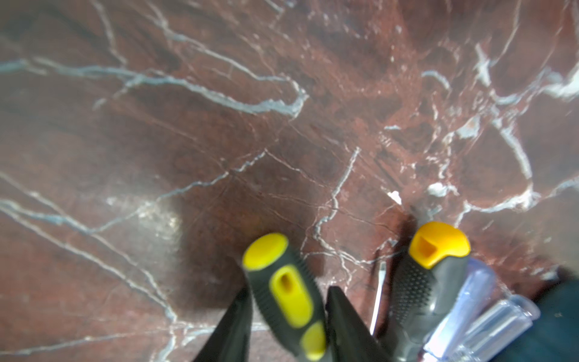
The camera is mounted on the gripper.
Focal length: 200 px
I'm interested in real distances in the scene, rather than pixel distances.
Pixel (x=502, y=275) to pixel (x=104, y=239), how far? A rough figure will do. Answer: 24 centimetres
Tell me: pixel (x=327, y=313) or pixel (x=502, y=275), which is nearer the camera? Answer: Pixel (x=327, y=313)
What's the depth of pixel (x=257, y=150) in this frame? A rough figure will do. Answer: 8 centimetres
